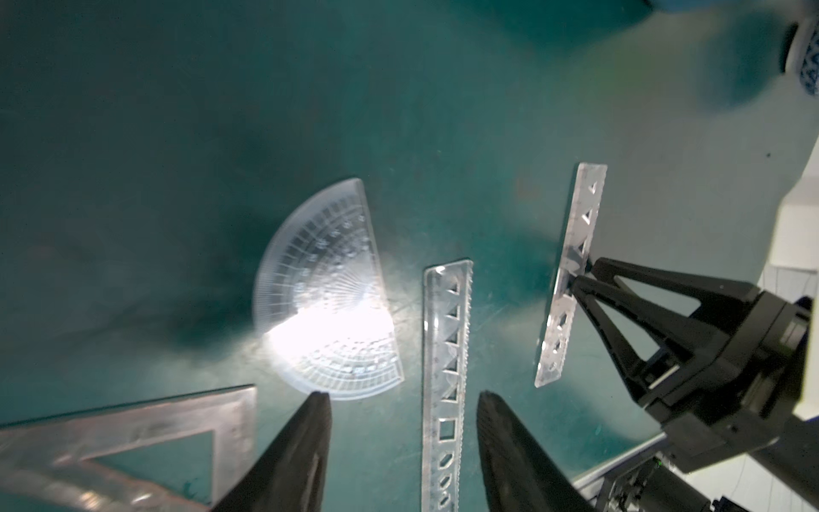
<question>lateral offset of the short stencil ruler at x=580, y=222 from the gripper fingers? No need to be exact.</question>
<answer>right: 12cm</answer>
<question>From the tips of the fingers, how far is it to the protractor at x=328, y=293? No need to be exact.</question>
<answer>roughly 6cm</answer>
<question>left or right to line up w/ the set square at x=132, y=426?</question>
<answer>left</answer>
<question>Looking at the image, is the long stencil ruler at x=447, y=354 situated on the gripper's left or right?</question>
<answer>right</answer>
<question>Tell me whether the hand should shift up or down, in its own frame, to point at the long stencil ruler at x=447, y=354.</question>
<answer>down</answer>
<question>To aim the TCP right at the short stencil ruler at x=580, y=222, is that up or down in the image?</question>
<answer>up</answer>
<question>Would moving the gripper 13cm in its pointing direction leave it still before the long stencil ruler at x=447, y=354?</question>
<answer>no</answer>
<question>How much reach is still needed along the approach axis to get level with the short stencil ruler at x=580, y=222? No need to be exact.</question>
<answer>roughly 12cm</answer>
